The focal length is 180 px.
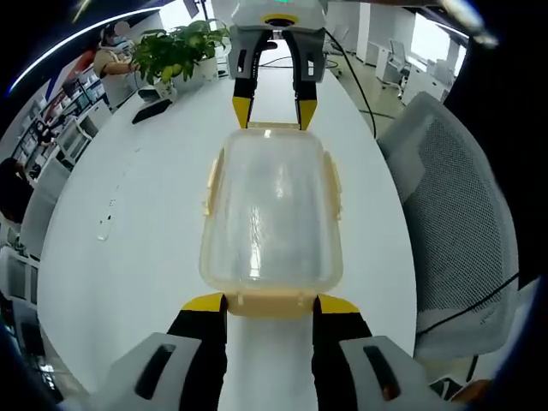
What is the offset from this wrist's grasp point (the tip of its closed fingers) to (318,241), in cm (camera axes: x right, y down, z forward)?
(5.1, -1.9, 5.6)

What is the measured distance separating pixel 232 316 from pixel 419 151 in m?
0.422

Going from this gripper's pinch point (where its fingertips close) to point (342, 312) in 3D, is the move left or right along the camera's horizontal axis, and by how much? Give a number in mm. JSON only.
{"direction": "right", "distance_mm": 40}

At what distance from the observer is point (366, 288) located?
0.664 ft

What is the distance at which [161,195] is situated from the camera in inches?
11.61

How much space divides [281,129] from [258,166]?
0.051 metres

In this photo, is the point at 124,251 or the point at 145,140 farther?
the point at 145,140

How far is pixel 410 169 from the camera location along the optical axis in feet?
0.918

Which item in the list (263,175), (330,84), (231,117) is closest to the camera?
(263,175)

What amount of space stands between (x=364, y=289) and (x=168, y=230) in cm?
30.5

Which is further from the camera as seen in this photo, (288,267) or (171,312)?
(171,312)

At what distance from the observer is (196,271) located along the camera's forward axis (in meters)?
0.228

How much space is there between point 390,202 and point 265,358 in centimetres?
30.1

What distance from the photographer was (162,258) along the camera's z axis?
238mm

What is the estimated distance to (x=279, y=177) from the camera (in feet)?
0.648

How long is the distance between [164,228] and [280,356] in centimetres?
25.8

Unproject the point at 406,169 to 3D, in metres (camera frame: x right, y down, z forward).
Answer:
(0.278, -0.088, 0.291)

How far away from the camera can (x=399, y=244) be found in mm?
226

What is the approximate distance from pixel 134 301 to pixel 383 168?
50.3cm

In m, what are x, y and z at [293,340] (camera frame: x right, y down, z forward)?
(0.026, 0.157, 0.179)

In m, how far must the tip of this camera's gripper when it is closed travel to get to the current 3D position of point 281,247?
0.058

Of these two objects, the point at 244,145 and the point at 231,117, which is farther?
the point at 231,117

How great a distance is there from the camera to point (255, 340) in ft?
0.596

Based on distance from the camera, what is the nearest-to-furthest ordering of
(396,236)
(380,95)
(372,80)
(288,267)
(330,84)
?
(288,267), (396,236), (330,84), (380,95), (372,80)

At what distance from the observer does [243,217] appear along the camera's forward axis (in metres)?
0.188

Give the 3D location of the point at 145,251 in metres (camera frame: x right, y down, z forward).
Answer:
(-0.210, 0.066, 0.244)

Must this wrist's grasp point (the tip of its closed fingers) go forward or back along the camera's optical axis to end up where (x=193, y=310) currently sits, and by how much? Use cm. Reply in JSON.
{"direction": "back", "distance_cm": 4.2}
